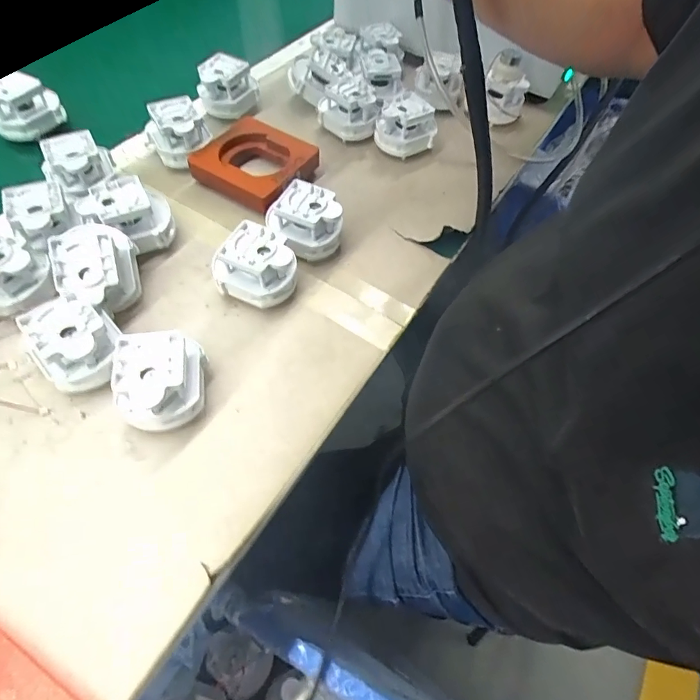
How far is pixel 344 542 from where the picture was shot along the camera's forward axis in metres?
0.49

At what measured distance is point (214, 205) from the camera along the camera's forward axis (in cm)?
44.4

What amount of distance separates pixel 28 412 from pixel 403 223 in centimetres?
36.4

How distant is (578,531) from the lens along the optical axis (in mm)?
246

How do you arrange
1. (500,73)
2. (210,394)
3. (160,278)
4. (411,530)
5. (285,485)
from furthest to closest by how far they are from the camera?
(500,73), (411,530), (160,278), (210,394), (285,485)

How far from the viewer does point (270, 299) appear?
36.8 centimetres

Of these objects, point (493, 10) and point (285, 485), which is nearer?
point (285, 485)

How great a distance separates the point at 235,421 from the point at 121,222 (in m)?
0.20

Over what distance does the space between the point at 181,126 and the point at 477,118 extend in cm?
27.8

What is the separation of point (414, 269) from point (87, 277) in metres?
0.28

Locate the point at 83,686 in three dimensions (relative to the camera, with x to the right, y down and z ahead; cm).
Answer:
(-14.4, 18.2, 23.6)

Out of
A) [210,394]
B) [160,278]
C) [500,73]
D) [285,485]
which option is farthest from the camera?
[500,73]

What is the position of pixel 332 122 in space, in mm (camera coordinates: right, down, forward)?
(-19, -257, 494)

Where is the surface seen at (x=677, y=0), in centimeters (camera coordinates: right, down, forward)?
(23.7, -25.3, 31.6)

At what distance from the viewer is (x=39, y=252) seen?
1.177ft

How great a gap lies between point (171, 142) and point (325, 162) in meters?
0.16

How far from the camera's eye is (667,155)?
0.23 meters

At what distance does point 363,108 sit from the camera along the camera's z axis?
48.2 centimetres

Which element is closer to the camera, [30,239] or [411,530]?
[30,239]

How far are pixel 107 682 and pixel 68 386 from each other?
185 mm

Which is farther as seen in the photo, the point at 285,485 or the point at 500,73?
the point at 500,73

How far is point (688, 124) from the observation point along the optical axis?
0.23 m

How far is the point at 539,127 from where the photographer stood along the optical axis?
0.57m
